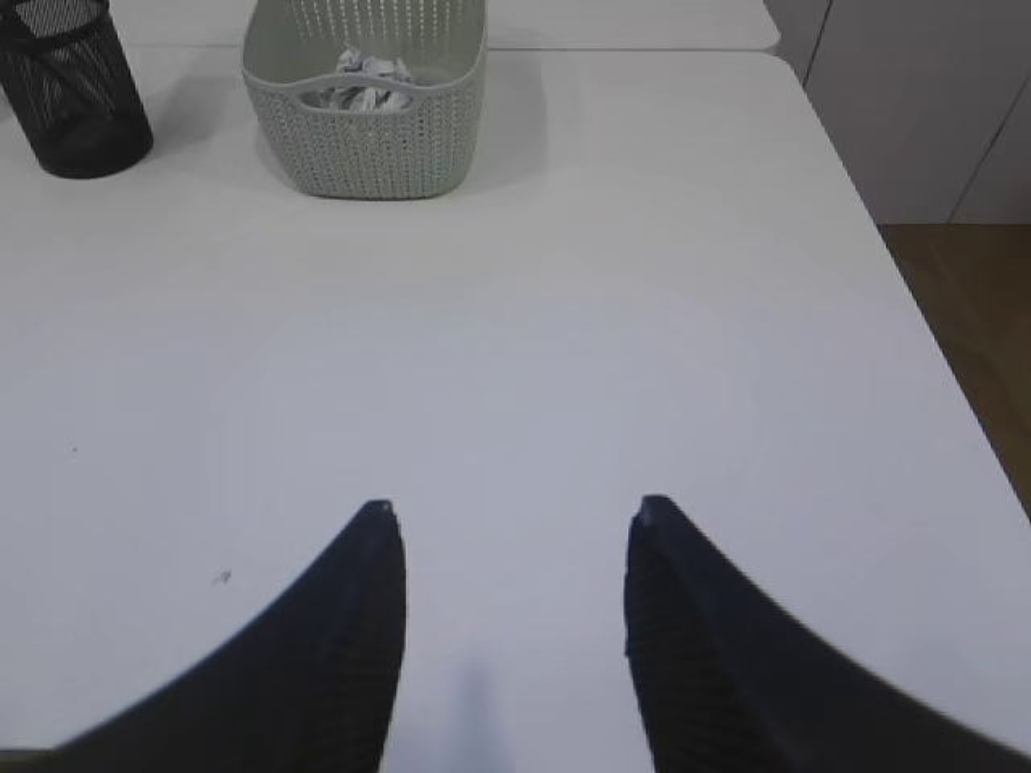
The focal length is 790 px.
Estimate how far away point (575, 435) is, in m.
0.417
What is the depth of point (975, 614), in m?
0.358
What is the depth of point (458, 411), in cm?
42.6
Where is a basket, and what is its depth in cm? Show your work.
Position in the image: (422, 119)
Endpoints: (250, 100), (482, 100)
Apparent size = 482 - 250 = 232 px
Physical size ≈ 14.4 cm
Depth = focal length · physical size / apparent size = 790 · 14.4 / 232 = 49.0 cm
